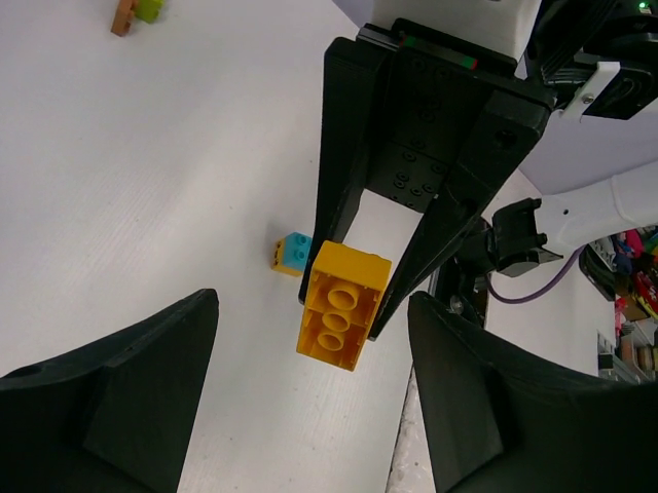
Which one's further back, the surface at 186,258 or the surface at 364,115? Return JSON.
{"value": "surface at 186,258"}

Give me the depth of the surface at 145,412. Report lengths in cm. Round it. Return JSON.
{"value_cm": 9}

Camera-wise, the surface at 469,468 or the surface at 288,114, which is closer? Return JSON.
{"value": "surface at 469,468"}

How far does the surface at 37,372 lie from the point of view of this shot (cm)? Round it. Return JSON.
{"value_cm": 7}

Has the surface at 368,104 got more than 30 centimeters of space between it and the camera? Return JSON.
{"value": false}

